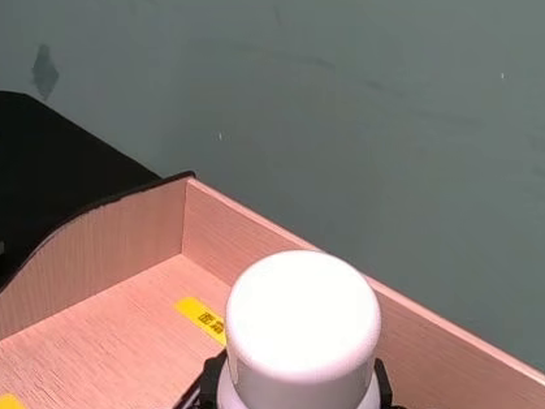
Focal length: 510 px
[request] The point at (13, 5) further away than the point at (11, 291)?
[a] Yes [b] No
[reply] a
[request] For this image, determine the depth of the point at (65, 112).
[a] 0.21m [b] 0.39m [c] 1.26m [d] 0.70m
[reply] d
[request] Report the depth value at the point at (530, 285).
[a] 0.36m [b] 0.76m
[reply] a
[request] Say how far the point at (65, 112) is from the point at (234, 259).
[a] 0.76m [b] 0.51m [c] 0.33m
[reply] b
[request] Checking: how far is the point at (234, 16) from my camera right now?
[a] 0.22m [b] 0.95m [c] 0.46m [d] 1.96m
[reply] c
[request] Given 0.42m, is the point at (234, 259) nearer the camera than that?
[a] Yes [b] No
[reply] a
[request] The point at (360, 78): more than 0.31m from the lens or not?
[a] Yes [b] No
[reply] a
